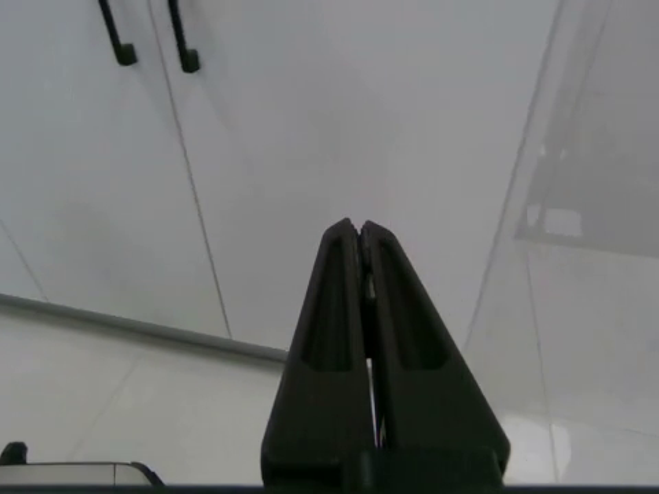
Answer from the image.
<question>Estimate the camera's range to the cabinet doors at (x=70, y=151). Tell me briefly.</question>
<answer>0.627m from the camera.</answer>
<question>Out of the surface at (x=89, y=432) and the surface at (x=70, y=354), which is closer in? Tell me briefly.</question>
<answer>The surface at (x=89, y=432), by the look of it.</answer>
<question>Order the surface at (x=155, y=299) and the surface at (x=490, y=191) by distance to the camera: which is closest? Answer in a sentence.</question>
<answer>The surface at (x=490, y=191) is nearer.</answer>
